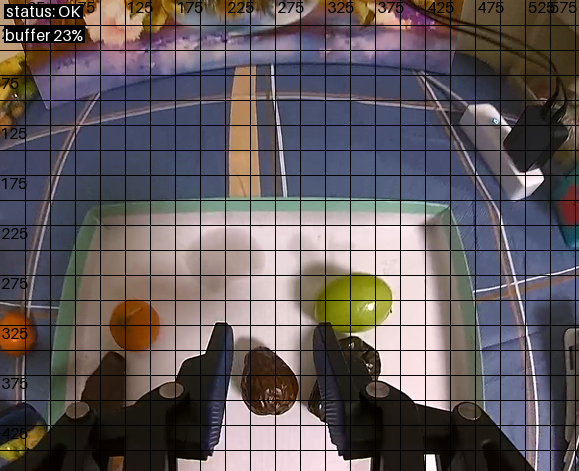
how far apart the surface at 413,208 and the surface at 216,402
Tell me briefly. Somewhere around 19.8 cm.
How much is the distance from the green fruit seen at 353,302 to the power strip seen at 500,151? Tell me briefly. I get 23.5 cm.
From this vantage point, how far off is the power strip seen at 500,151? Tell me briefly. Around 25.9 cm.
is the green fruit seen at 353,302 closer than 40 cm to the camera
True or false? True
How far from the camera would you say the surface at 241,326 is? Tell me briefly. 20.2 cm, roughly.
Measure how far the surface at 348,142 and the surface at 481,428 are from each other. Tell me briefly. Just about 25.9 cm.
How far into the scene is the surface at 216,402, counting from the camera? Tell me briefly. Depth: 7.5 cm.
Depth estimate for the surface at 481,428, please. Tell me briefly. The depth is 5.4 cm.
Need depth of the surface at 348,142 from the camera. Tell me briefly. 27.7 cm, roughly.
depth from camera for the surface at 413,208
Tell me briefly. The camera is 22.3 cm from the surface at 413,208.
